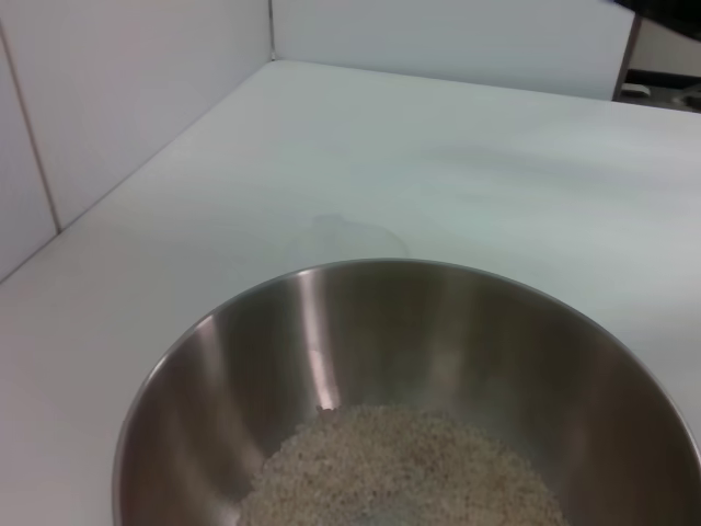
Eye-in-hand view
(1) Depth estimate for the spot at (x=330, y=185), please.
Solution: ~57.7 cm
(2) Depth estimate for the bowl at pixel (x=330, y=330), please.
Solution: ~35.6 cm
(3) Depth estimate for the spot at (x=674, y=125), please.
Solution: ~66.5 cm
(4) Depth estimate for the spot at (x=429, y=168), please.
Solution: ~60.1 cm
